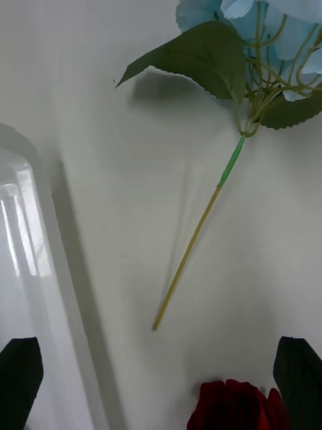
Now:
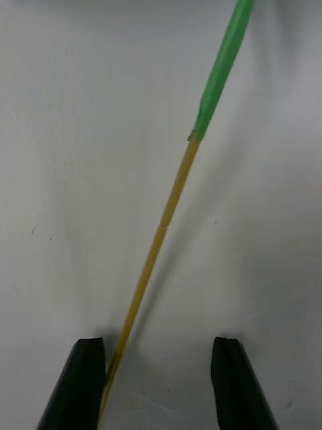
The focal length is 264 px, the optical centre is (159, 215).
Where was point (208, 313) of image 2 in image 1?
[222, 263]
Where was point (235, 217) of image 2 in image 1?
[233, 220]
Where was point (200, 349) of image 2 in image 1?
[218, 280]
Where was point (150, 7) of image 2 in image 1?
[195, 124]
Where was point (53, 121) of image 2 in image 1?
[150, 173]
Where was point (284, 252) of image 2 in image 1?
[253, 235]
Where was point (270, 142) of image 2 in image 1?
[247, 187]
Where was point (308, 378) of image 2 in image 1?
[264, 291]
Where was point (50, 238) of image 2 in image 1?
[148, 230]
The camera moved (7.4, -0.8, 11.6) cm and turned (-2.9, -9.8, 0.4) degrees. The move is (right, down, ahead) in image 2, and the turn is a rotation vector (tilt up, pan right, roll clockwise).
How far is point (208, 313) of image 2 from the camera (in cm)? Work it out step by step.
Same point in image 1: (222, 263)
Lens distortion: small
Corrected for the turn = (222, 263) rotated by (2.9, 9.8, -0.4) degrees = (272, 251)
Disparity in x = 272 - 208 = 64 px
Pixels from centre = 272 - 159 = 113 px
Depth = (focal length * move right - pixels from centre * move ahead) / disparity = (264 * 7.4 - 113 * 11.6) / 64 = (1953.6 - 1310.8) / 64 = 642.8 / 64 = 10.0 cm
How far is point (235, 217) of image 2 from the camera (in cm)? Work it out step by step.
Same point in image 1: (233, 220)
Lens distortion: small
Corrected for the turn = (233, 220) rotated by (2.9, 9.8, -0.4) degrees = (285, 206)
Disparity in x = 285 - 235 = 50 px
Pixels from centre = 285 - 159 = 126 px
Depth = (focal length * move right - pixels from centre * move ahead) / disparity = (264 * 7.4 - 126 * 11.6) / 50 = (1953.6 - 1461.6) / 50 = 492 / 50 = 9.8 cm
